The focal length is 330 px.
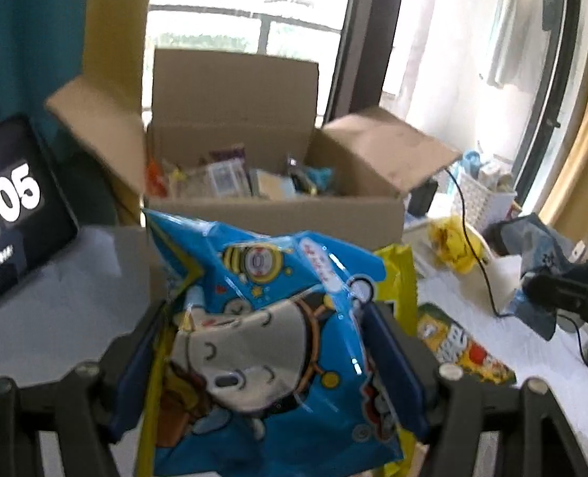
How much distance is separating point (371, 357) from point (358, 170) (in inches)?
14.01

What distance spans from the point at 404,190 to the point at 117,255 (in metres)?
0.349

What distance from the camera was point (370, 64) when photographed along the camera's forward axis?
471 mm

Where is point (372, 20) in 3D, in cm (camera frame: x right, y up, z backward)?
(13.3, 34.3, -42.2)

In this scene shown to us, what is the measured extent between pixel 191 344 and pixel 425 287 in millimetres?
409

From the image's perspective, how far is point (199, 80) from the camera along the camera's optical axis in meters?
0.412

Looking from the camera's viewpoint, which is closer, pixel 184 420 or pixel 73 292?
pixel 184 420

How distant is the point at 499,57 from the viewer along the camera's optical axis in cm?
123.2

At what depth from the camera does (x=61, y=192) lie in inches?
12.30

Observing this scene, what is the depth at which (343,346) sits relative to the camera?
0.302ft

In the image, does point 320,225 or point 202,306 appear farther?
point 320,225

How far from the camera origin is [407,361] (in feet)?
0.266

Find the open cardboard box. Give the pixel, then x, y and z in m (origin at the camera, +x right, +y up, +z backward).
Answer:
[274,215], at (-0.017, 0.020, -0.274)

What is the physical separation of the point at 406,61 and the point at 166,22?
61.81 inches

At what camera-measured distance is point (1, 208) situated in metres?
0.241

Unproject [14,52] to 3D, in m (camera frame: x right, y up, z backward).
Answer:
(-0.287, 0.193, -0.198)

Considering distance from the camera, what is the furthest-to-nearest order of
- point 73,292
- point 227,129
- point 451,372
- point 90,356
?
point 227,129, point 73,292, point 90,356, point 451,372

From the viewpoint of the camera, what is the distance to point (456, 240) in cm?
41.4
